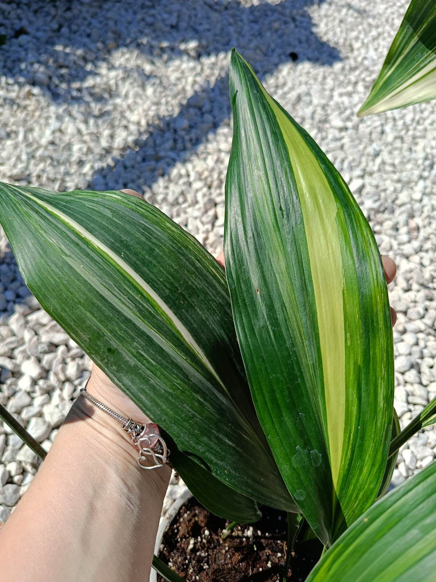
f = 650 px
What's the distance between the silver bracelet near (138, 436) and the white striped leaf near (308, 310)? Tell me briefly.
The silver bracelet near (138, 436) and the white striped leaf near (308, 310) are 11.7 centimetres apart.
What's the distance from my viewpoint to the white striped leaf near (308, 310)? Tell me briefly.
Along the camera's viewing axis, the white striped leaf near (308, 310) is 30.7 centimetres out.
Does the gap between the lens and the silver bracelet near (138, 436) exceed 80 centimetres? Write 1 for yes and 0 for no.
0
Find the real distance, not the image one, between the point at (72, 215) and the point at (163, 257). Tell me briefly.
Measured in 3D, the distance from the point at (72, 215) to the point at (163, 257) is 4.8 centimetres.
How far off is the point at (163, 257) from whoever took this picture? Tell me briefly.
The point at (163, 257) lies at roughly 31.5 centimetres from the camera.
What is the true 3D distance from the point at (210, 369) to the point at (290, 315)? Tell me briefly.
The real-world distance between the point at (210, 369) and the point at (290, 315) is approximately 4.7 centimetres.
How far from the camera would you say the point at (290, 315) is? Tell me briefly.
From the lens, the point at (290, 315) is about 30.6 centimetres away.
